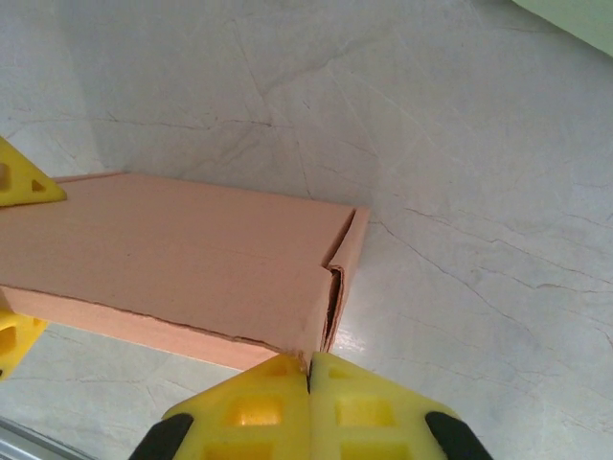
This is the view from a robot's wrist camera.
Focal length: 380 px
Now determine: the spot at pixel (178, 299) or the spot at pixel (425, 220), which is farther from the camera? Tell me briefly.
The more distant is the spot at pixel (425, 220).

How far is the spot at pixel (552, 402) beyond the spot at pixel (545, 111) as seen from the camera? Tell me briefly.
That's about 3.0 centimetres.

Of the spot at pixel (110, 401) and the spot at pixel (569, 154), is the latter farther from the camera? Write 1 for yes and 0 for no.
0

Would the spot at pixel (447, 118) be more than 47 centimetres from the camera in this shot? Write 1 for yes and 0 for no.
0

